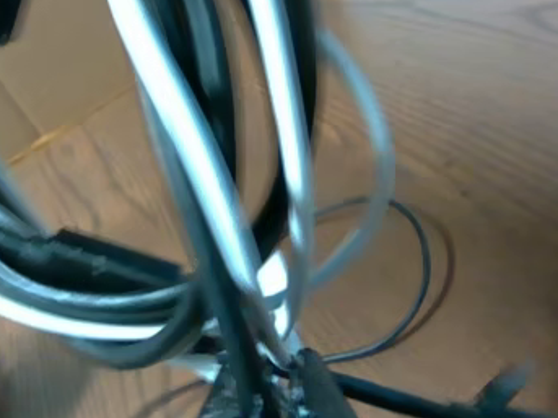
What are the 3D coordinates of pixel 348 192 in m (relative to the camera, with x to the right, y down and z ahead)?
(0.058, -0.014, 0.445)

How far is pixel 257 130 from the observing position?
1.970ft

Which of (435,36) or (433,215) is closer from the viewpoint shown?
(433,215)

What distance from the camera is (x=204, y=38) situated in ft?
0.269

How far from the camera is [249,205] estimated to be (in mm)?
491

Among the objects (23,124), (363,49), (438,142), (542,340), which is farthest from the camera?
(23,124)

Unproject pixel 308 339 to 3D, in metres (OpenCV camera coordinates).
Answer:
(0.019, 0.085, 0.346)

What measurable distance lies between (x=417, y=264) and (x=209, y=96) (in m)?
0.298

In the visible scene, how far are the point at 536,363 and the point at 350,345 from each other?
103mm

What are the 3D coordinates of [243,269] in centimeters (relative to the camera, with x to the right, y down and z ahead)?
(-0.6, 1.0, 8.5)

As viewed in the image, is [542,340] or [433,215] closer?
[542,340]

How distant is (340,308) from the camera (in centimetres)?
35.5

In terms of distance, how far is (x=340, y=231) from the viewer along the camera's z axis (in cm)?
41.3

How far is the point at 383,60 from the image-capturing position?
601 mm

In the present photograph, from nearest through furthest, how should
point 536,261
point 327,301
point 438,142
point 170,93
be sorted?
point 170,93, point 536,261, point 327,301, point 438,142

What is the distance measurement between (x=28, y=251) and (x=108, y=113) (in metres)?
0.787

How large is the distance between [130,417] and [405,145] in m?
0.308

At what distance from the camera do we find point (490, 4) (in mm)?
603

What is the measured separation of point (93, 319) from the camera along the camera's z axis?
0.108 m

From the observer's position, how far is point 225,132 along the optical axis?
0.276ft

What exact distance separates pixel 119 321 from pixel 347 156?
1.301ft

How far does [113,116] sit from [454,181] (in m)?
0.597
